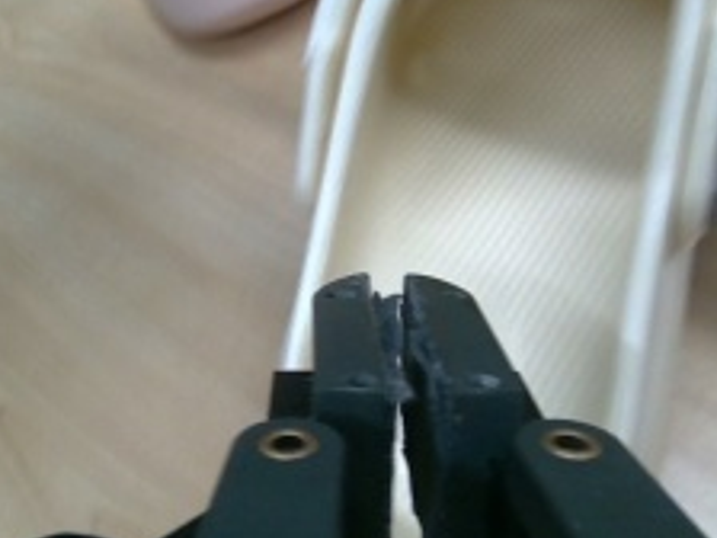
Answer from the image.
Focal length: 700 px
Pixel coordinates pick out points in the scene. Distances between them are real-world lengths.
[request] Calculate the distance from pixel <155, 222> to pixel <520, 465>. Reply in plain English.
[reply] Somewhere around 214 millimetres.
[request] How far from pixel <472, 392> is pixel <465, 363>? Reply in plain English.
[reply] The distance is about 6 millimetres.
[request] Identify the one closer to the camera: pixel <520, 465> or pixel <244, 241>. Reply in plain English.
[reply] It's pixel <520, 465>.
